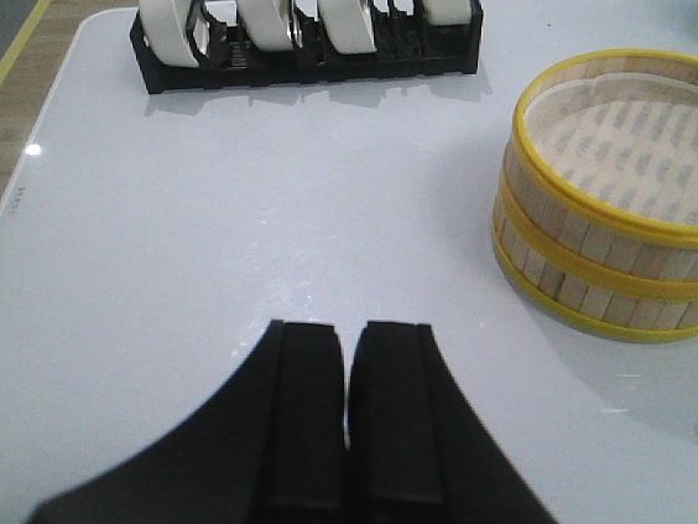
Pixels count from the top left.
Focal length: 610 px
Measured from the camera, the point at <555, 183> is 0.424 m away.
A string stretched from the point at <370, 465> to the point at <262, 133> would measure 0.628 m.
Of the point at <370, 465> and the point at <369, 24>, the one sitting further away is the point at <369, 24>.
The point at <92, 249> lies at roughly 0.576 m from the camera.
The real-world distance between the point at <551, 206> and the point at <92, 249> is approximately 0.413 m.
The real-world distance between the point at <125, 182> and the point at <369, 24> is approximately 0.326 m.
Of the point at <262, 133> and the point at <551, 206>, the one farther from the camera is the point at <262, 133>.
